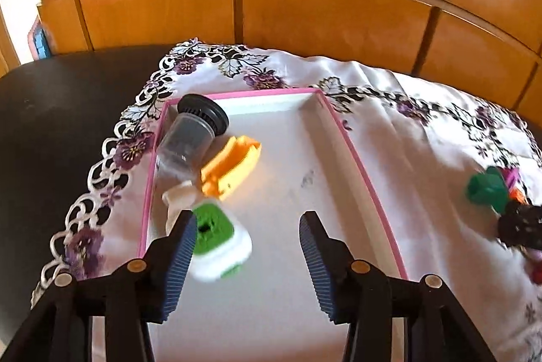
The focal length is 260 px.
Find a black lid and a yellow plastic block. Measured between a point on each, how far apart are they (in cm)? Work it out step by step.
Black lid: pixel (197, 104), depth: about 24.2 cm
Yellow plastic block: pixel (227, 170), depth: about 22.5 cm
Difference in the image plane: about 6.9 cm
Depth difference = 24.2 - 22.5 = 1.7 cm
Distance = sqrt(difference in the image plane^2 + depth difference^2) = sqrt(6.9^2 + 1.7^2) = 7.1 cm
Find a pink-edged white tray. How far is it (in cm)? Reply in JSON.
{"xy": [248, 335], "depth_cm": 14.9}
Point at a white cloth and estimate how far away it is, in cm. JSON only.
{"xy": [419, 137], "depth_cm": 29.2}
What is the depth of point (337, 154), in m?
0.259
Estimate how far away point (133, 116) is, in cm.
31.9
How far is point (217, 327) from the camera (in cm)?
15.4
